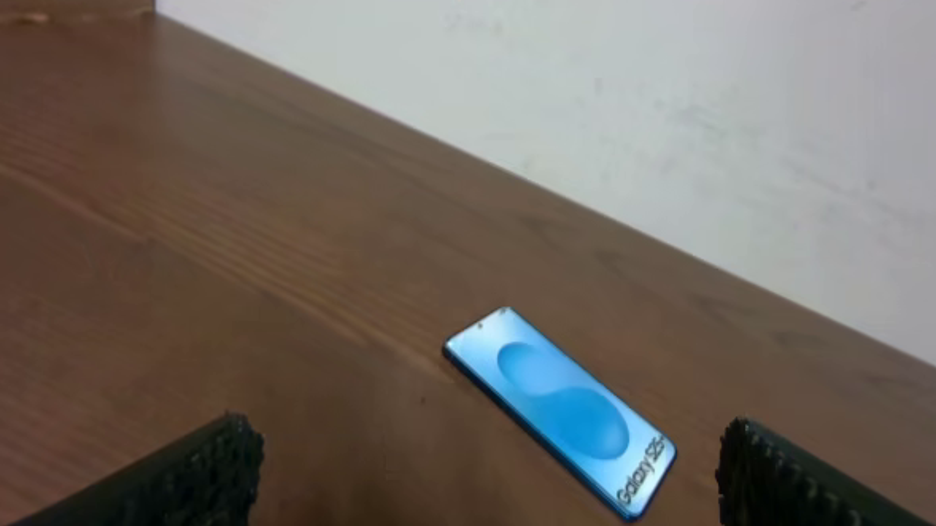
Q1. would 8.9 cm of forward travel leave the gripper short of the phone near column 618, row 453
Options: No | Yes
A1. Yes

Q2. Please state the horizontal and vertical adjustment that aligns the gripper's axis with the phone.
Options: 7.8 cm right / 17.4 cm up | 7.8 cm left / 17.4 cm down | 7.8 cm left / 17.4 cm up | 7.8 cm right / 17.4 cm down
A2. 7.8 cm right / 17.4 cm down

